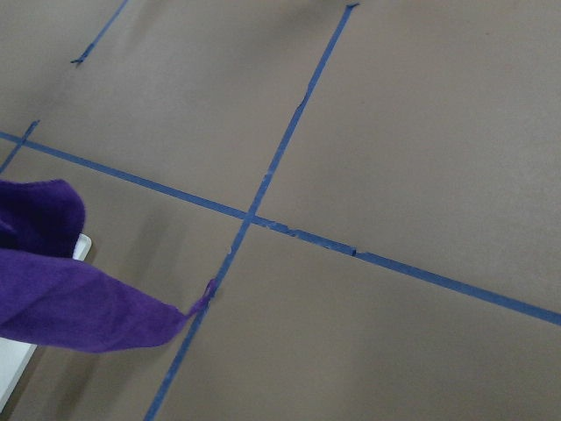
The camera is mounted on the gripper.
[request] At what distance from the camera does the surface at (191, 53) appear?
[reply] Maybe 0.61 m.
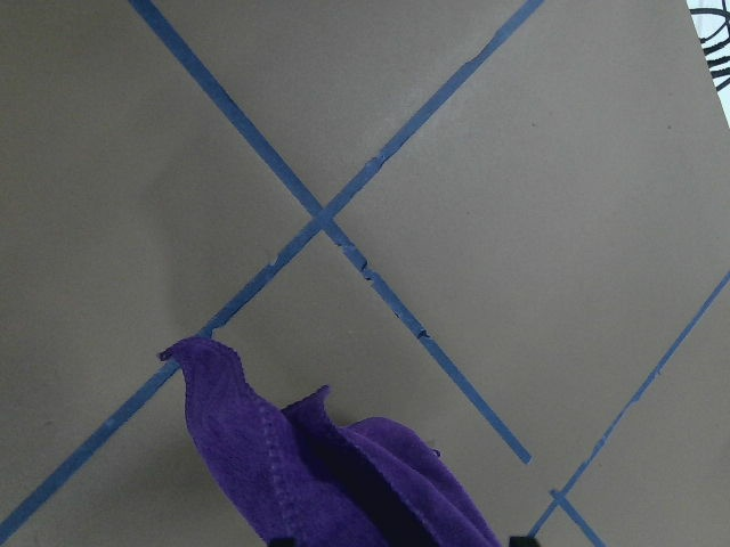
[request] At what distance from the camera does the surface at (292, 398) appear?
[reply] Maybe 0.38 m.
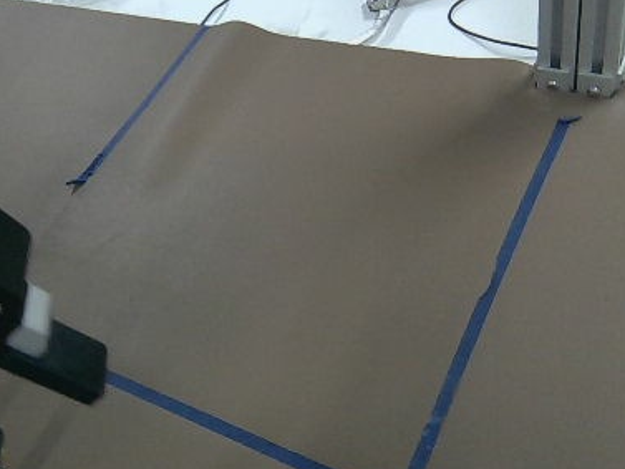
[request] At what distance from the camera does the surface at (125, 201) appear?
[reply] Maybe 0.70 m.
